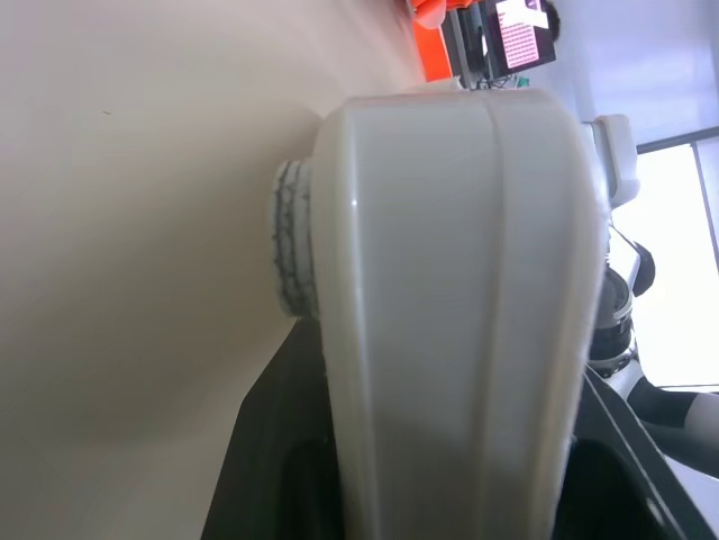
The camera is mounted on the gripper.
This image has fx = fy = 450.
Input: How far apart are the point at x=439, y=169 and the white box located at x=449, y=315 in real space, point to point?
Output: 1.9 centimeters
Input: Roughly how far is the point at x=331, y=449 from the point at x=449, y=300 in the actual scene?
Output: 2.7 centimeters
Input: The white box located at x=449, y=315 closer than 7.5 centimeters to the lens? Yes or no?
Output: yes
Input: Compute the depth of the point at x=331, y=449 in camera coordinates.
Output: 6.2 centimeters
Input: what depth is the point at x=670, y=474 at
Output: 6.1 centimeters
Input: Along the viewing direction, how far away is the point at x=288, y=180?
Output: 6.4 centimeters
